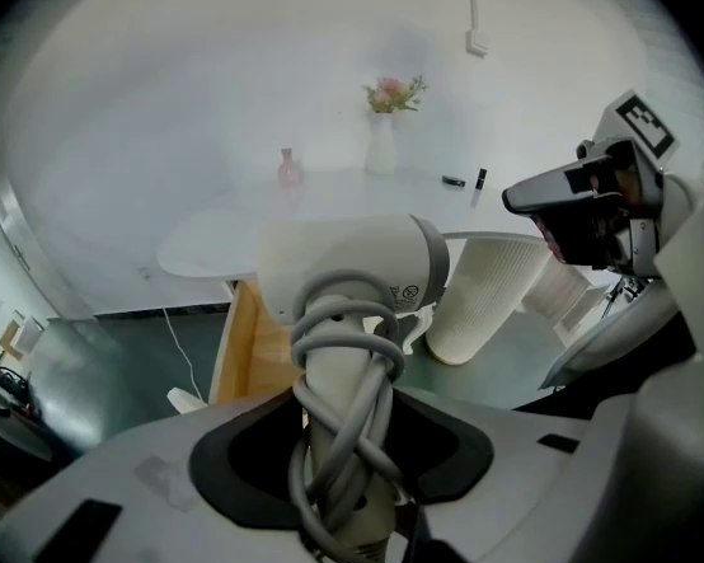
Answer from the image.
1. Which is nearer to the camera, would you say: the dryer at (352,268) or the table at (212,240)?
The dryer.
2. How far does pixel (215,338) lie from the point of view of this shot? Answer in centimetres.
94.0 centimetres.
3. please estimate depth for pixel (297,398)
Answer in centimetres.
7.2 centimetres.
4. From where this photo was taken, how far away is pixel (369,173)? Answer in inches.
24.9 inches.
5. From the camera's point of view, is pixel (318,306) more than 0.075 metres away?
Yes.
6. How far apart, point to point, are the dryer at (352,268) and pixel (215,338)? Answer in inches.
47.6 inches.
